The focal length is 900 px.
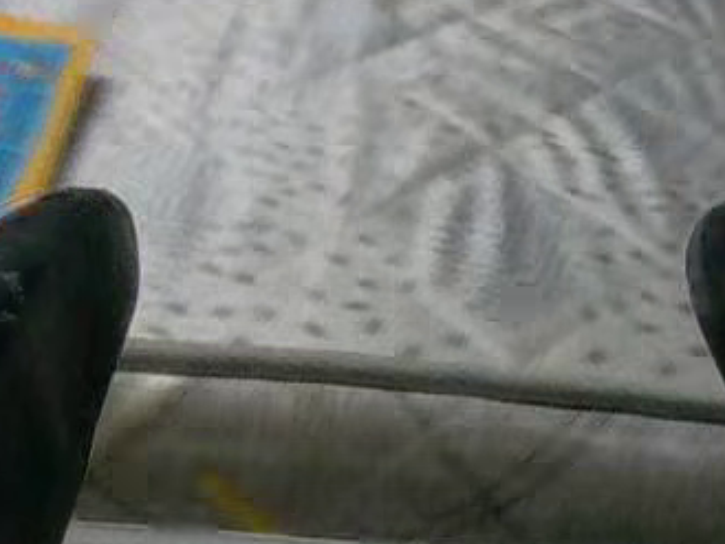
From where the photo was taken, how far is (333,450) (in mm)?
321

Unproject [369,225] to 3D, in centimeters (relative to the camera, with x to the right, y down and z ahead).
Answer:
(0.3, -2.0, 37.7)

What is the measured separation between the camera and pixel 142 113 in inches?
16.63

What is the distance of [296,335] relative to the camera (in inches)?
13.11

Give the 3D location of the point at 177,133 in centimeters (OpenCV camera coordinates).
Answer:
(-8.6, -6.5, 41.3)

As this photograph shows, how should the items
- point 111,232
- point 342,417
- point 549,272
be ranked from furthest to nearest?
1. point 549,272
2. point 342,417
3. point 111,232

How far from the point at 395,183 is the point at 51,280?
0.33m

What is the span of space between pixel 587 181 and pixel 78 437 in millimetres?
352

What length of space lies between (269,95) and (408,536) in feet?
0.72

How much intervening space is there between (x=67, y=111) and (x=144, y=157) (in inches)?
1.53

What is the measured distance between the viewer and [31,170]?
36.7cm

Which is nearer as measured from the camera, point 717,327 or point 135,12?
point 717,327

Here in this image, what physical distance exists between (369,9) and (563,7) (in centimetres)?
12.2

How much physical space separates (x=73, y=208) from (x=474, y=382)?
0.25 metres

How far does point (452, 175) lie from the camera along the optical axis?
40.6 cm

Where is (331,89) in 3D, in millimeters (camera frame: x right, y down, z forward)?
(-16, -93, 448)

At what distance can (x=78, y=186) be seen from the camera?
381mm

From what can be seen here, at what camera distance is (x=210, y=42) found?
473 millimetres

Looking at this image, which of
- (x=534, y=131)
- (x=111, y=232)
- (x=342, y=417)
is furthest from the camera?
(x=534, y=131)

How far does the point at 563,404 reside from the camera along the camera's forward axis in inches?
12.80

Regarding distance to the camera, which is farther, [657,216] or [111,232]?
[657,216]

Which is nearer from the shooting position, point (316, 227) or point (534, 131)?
point (316, 227)

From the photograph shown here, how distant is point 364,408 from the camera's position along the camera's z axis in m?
0.32
